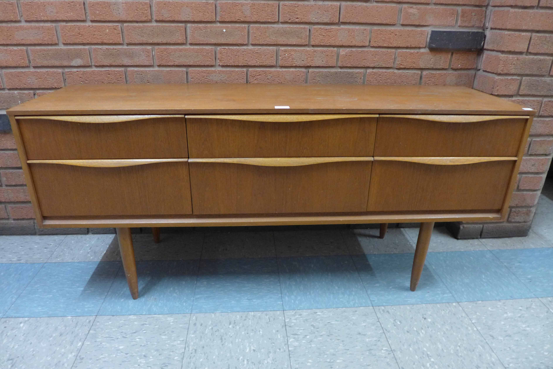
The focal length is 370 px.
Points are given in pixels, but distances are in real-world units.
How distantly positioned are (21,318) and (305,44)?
5.54 feet

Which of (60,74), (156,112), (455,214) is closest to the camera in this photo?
(156,112)

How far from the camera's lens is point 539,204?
2469 millimetres

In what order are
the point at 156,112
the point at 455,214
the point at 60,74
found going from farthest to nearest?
the point at 60,74 > the point at 455,214 > the point at 156,112

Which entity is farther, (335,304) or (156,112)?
(335,304)

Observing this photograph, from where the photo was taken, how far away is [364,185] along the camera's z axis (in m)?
1.36

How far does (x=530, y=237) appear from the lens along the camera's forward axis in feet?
6.84

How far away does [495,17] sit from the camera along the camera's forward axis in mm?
1728

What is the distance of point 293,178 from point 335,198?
180 mm

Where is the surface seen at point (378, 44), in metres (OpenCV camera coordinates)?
(0.50, -0.68, 1.79)

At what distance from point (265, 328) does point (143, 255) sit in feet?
2.64

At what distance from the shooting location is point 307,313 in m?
1.52

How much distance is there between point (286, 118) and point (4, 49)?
1.40 metres

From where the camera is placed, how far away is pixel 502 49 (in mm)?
1707

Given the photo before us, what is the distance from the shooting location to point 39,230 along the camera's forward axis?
2.01 meters

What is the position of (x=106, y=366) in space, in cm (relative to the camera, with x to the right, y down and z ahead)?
(-59, 63, 127)

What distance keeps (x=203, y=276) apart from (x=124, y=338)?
441 millimetres

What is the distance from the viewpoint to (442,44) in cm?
179

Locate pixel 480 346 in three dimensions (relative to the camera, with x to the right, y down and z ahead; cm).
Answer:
(77, 61, 138)

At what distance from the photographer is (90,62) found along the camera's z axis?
1.73 meters

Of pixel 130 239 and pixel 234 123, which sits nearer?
pixel 234 123

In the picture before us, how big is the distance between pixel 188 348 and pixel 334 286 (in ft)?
2.23

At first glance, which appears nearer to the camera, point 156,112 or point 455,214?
point 156,112
